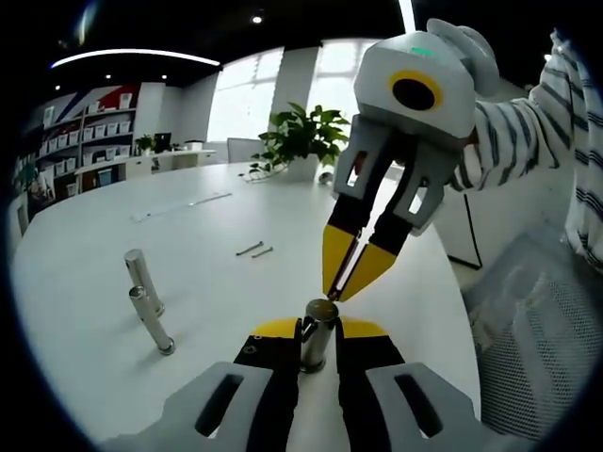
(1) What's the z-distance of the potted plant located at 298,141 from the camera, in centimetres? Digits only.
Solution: 78.3
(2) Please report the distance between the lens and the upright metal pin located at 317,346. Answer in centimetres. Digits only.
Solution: 11.2
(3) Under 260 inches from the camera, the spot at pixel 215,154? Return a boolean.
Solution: true
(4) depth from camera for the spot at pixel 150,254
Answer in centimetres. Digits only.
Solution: 20.8
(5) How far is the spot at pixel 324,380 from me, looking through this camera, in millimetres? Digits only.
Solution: 118
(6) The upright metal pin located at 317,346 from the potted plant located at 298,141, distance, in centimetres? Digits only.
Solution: 80.9
